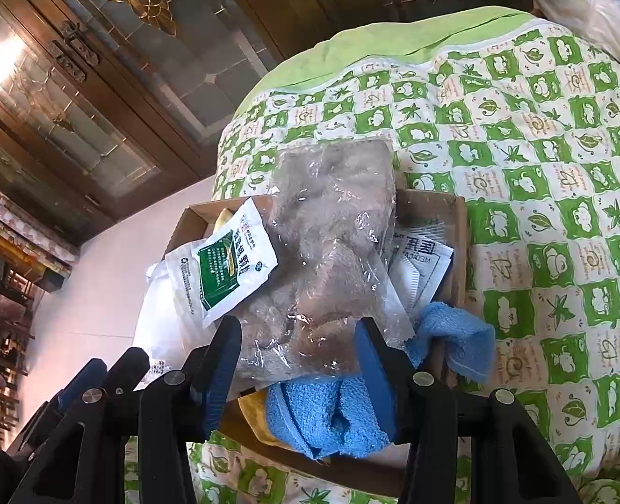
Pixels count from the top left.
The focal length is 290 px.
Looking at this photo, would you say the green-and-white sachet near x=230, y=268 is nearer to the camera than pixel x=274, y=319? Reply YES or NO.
NO

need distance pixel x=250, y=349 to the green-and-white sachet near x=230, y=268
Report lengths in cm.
6.0 centimeters

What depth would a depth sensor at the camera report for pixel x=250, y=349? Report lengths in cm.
15.2 centimeters

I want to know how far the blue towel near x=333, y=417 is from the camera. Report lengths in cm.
13.4 centimeters

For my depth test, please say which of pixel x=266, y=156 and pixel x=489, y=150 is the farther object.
pixel x=266, y=156

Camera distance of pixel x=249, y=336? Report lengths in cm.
15.9 centimeters

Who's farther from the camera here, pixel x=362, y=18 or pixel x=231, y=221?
pixel x=362, y=18

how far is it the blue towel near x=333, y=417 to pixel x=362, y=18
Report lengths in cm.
101.3 centimeters

